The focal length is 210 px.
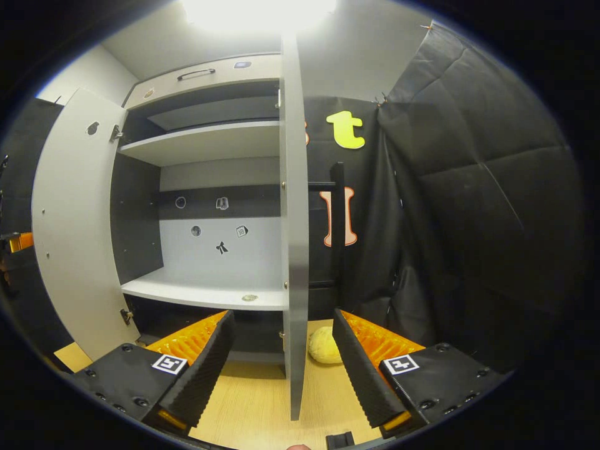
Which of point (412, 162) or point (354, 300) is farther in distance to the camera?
point (354, 300)

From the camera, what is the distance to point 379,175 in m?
0.272

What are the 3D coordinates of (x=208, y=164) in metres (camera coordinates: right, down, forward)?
(-0.089, -0.069, 0.174)

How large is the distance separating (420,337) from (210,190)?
344mm

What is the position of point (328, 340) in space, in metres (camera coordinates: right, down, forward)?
(0.029, 0.124, 0.161)

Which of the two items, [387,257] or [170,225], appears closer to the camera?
[170,225]

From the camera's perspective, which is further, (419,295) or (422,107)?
(419,295)

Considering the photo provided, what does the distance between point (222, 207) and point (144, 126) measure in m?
0.127

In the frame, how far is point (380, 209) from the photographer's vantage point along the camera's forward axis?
27.2 cm

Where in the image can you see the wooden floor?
[254, 400]

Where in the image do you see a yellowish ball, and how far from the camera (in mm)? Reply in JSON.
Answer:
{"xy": [325, 347], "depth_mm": 155}

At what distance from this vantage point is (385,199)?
10.59 inches

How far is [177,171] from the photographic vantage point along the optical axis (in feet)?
0.561

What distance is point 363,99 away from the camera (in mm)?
266

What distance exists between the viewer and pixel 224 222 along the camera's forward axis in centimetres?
18.1

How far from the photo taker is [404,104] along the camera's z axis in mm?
183

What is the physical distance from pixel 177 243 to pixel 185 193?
2.32 inches

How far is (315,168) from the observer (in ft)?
0.860

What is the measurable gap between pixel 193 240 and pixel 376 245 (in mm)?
237
